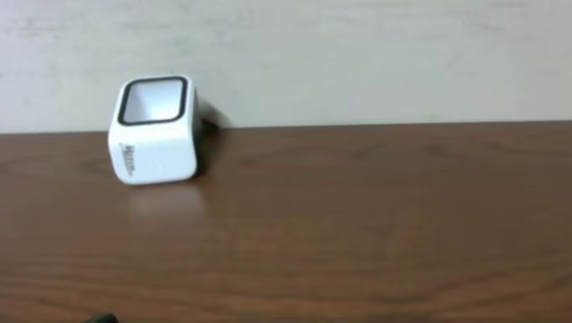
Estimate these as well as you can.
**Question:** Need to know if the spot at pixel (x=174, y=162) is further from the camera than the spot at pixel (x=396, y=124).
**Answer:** No

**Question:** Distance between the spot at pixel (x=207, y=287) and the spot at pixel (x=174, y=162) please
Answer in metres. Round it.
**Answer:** About 0.18 metres

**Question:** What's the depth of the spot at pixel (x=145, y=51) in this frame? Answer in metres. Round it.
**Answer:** About 0.61 metres

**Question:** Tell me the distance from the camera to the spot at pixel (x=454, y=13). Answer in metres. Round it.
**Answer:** About 0.53 metres

